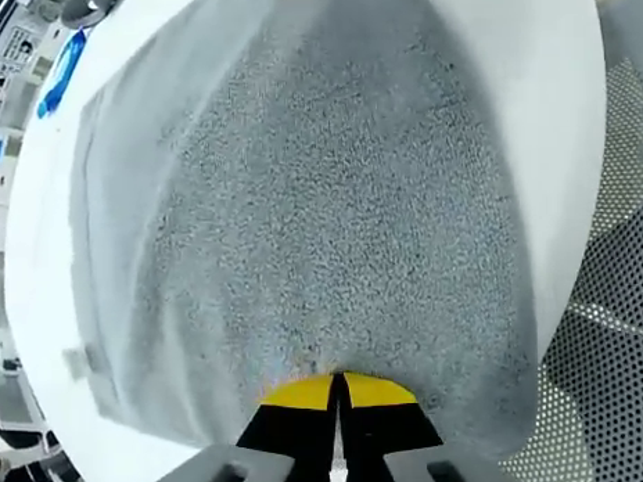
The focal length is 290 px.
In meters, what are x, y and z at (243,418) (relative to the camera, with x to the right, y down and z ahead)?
(-0.045, 0.097, 0.137)

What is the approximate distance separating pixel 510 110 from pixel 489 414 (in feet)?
0.44

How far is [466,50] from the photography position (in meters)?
0.11

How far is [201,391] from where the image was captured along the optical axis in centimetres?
14.7

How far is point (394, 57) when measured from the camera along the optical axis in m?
0.12

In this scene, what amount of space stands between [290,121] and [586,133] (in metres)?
0.14

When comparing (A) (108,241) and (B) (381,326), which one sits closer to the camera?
(B) (381,326)

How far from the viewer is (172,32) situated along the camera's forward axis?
18.7 centimetres

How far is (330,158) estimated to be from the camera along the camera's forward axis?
0.12 m

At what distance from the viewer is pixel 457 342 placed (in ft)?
0.34

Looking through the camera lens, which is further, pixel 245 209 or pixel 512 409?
pixel 245 209

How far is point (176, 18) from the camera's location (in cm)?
19.0

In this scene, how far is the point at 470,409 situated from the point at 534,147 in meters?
0.12

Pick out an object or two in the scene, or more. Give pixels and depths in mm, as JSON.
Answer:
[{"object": "grey terry towel", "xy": [291, 182], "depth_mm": 131}, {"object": "white table", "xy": [513, 57], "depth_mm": 97}]

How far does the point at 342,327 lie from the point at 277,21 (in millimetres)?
178

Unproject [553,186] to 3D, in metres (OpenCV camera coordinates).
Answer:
(0.095, -0.023, 0.092)

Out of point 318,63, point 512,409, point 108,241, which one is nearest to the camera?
point 512,409

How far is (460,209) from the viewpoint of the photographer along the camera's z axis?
0.11 metres
